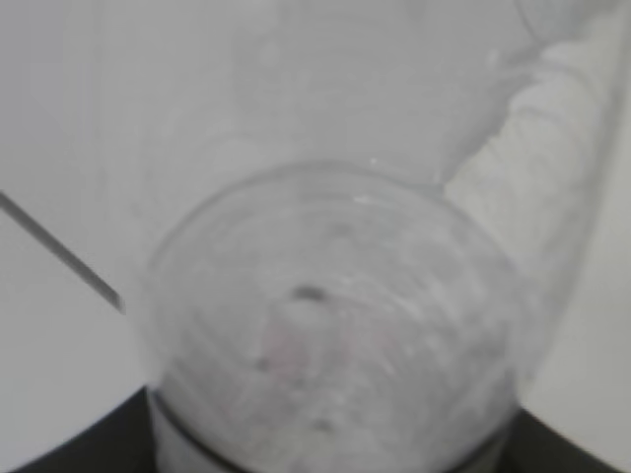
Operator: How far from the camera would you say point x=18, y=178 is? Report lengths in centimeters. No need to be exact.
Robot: Looks like 29 centimeters.
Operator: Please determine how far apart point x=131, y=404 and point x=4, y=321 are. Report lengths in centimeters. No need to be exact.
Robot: Around 26 centimeters.
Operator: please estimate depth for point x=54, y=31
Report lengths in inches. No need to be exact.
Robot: Estimated at 11 inches.
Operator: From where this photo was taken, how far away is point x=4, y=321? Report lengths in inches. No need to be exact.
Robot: Estimated at 11 inches.
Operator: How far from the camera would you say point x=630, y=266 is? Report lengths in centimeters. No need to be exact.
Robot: 23 centimeters, roughly.
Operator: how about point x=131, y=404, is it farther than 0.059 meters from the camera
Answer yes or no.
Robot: yes
